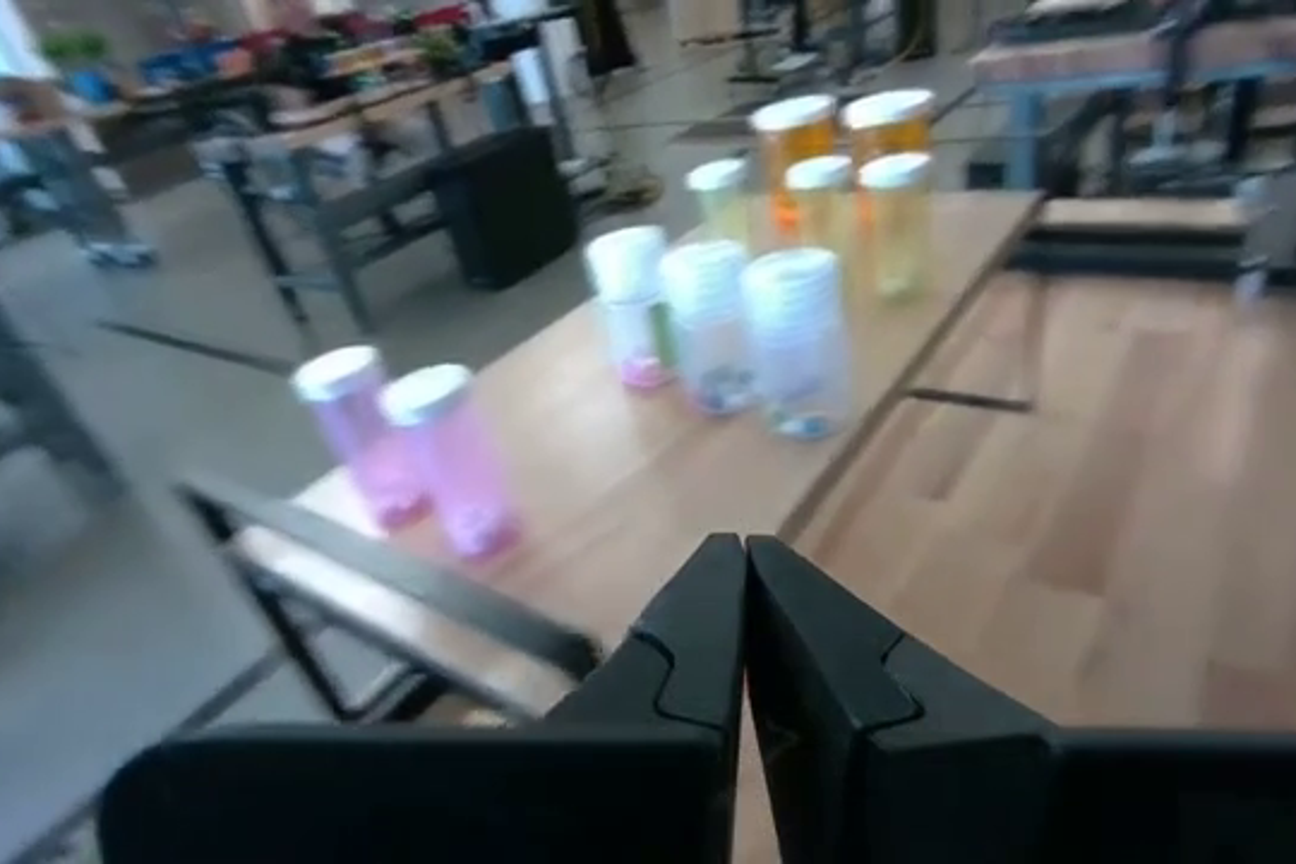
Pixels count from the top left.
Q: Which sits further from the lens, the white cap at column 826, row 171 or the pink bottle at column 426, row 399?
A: The white cap.
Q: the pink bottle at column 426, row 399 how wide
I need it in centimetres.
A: 2.3 centimetres.
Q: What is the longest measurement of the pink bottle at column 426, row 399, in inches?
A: 2.5 inches.
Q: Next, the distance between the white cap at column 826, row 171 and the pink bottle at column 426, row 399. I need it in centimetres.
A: 21.3 centimetres.
